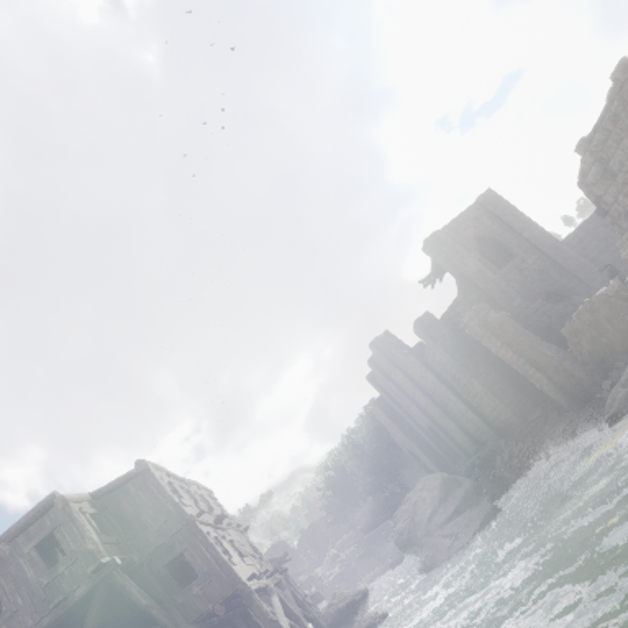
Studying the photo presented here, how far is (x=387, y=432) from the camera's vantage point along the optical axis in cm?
6620

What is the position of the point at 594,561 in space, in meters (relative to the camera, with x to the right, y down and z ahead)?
(6.12, 5.54, 11.73)

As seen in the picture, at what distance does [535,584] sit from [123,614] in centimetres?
1217

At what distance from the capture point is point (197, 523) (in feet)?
54.4

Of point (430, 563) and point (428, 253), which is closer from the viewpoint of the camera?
point (430, 563)

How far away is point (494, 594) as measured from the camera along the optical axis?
15006mm

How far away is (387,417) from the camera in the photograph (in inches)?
2291

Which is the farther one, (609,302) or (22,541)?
(609,302)

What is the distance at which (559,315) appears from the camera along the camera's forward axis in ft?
99.6

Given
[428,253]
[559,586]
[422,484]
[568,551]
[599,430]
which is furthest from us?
[428,253]

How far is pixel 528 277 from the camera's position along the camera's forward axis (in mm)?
36546

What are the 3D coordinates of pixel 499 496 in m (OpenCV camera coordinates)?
(10.20, 10.36, 29.56)

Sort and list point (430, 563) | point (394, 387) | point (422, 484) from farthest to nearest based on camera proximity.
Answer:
point (394, 387), point (422, 484), point (430, 563)

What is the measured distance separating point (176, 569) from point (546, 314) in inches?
918

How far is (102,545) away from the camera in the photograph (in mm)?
14698

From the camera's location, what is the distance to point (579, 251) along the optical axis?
37.2 meters

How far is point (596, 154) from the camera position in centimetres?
1899

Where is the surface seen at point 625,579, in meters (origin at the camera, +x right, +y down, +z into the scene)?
(5.67, 4.95, 9.79)

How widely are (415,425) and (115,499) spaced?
1522 inches

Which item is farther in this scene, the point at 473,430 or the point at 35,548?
the point at 473,430

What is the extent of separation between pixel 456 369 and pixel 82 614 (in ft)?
86.7

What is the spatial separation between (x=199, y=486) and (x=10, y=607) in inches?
408

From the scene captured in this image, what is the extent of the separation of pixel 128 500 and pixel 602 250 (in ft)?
110
